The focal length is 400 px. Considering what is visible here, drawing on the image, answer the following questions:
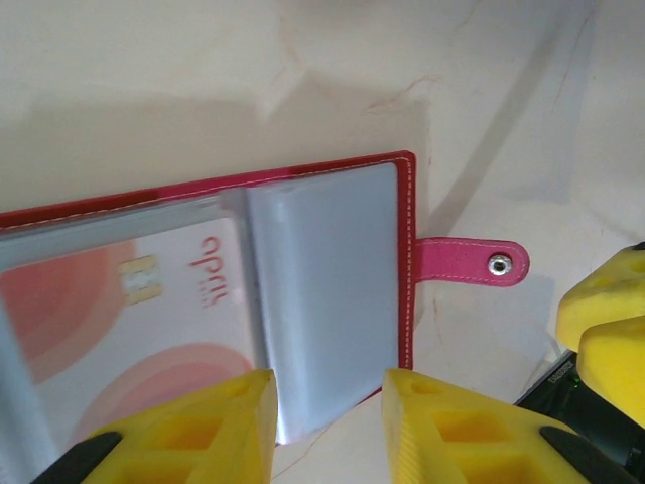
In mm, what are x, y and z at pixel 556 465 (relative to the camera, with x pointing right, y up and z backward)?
(32, -31, -54)

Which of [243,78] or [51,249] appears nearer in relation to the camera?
[51,249]

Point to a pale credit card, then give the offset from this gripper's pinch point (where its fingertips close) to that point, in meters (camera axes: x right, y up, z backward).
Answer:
[131, 303], offset (-0.049, 0.020, -0.004)

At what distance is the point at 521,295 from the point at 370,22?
0.699 feet

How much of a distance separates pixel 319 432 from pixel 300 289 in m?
0.07

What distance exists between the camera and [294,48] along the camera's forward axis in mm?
122

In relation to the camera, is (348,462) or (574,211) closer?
(348,462)

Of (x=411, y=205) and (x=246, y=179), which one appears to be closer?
(x=246, y=179)

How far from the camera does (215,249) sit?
4.30 inches

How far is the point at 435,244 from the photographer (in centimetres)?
18.2

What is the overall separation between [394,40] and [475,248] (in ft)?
0.30

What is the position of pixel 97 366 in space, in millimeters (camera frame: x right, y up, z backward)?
(-55, -30, -96)

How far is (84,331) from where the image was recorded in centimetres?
9.2

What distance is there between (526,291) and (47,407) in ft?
0.91

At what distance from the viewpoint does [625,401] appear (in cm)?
9.3

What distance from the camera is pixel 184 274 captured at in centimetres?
10.5

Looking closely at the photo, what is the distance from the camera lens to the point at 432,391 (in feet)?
0.26

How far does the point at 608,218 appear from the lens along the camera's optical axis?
14.16 inches
